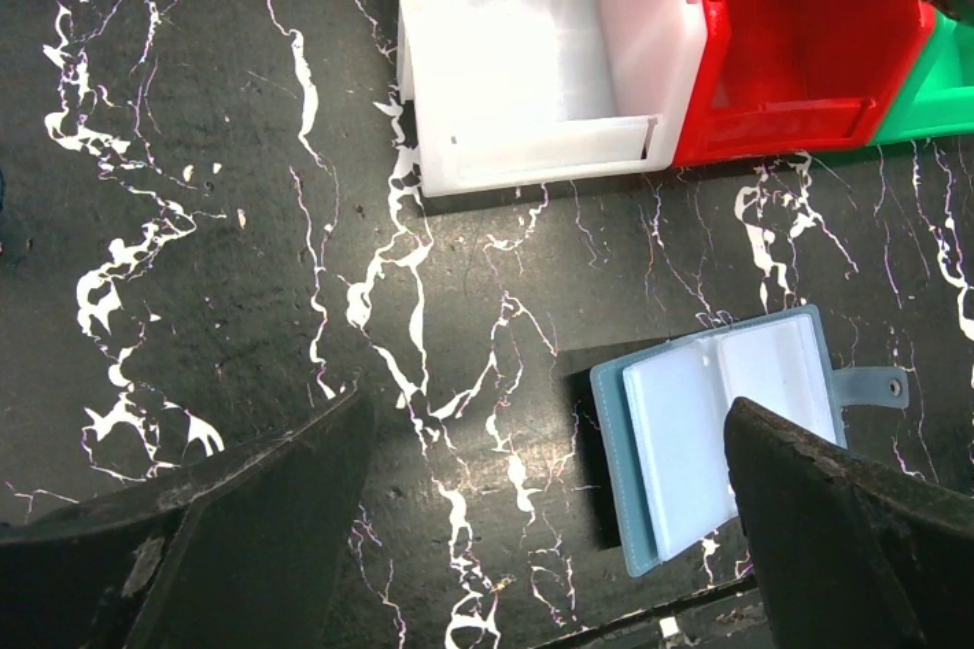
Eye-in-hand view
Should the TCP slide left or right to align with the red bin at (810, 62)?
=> right
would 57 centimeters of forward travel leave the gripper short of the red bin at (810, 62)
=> No.
